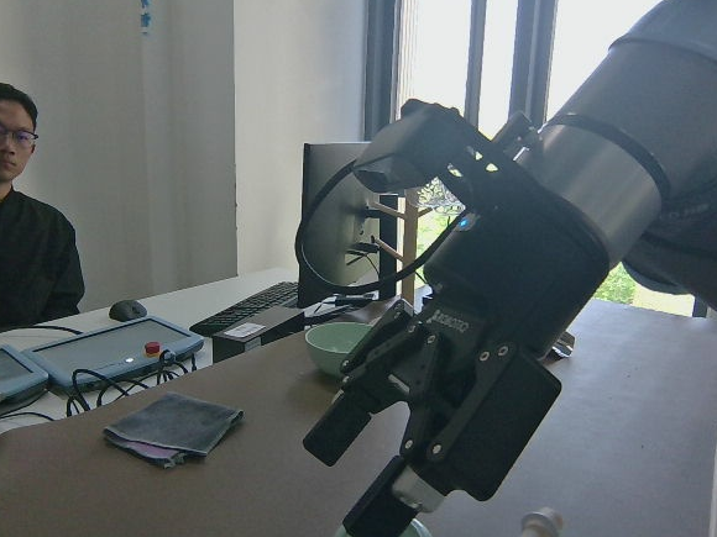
Euclidean distance the surface at (x=336, y=238) to the surface at (x=94, y=340) = 22 inches
the surface at (x=701, y=125) → the surface at (x=281, y=472) length = 21 inches
the surface at (x=172, y=361) → the surface at (x=545, y=477) length = 30 inches
depth reading for the surface at (x=281, y=472) = 25 inches
